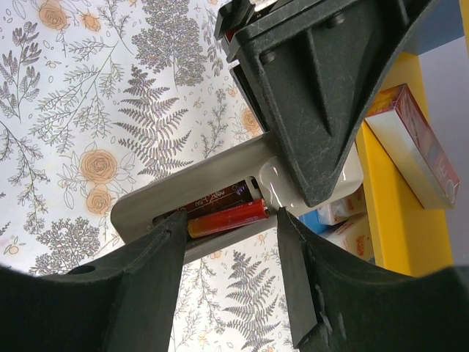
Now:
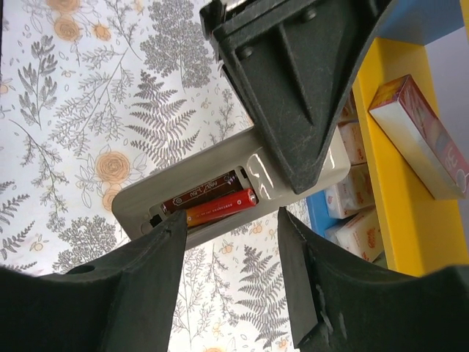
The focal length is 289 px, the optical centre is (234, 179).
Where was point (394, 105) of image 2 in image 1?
[390, 114]
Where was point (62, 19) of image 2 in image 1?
[48, 5]
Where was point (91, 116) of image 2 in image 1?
[77, 111]
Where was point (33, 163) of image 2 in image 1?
[10, 159]
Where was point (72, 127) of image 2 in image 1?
[55, 121]
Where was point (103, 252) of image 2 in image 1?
[85, 256]
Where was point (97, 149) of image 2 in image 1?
[82, 147]
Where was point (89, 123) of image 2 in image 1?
[74, 118]
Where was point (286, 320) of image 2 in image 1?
[274, 326]
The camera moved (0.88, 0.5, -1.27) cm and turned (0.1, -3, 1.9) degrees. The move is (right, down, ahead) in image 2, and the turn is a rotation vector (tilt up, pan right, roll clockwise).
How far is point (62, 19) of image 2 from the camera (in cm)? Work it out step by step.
In image 1: (48, 5)
Lens distortion: small
With the camera's turn undone = (48, 5) rotated by (-0.1, 3, -1.9) degrees = (64, 17)
Disparity in x = 64 − 62 = 2 px, too small to triangulate
Depth by eye ≈ 34.3 cm
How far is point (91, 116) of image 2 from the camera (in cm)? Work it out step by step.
In image 1: (77, 111)
Lens distortion: small
With the camera's turn undone = (77, 111) rotated by (-0.1, 3, -1.9) degrees = (94, 118)
Disparity in x = 94 − 91 = 3 px, too small to triangulate
Depth by eye ≈ 34.7 cm
